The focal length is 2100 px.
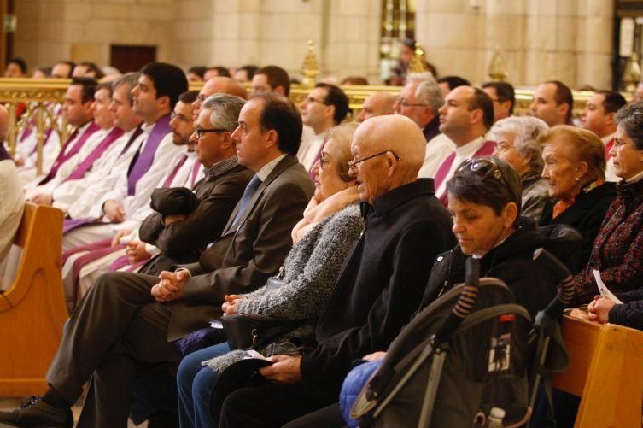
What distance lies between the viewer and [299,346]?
281 inches

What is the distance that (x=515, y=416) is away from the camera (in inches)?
214

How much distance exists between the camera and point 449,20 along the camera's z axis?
21.9 meters

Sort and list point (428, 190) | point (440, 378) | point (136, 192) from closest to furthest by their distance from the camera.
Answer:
point (440, 378), point (428, 190), point (136, 192)

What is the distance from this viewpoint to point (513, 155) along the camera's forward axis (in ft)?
29.7

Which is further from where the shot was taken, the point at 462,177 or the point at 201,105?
the point at 201,105

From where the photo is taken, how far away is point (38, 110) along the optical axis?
1580 centimetres

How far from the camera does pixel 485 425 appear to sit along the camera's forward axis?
538 centimetres

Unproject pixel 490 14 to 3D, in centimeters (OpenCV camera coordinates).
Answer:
(175, -206, 2164)

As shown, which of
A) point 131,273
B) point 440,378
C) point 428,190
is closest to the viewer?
point 440,378

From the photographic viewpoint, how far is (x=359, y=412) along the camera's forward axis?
17.6 feet

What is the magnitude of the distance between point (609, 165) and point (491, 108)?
1.93m

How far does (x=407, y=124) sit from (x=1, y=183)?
360 centimetres

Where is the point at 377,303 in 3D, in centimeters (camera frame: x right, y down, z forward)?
(17, 28, 649)

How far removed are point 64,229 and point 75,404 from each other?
80.9 inches

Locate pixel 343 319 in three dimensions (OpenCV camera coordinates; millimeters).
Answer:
(72, 340, 6785)

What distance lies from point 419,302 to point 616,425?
35.6 inches

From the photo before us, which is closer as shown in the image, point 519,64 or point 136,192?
point 136,192

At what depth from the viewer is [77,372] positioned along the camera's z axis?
813 cm

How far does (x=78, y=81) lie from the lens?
1482 centimetres

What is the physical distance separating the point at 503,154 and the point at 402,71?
13238mm

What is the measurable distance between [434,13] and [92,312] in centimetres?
1417
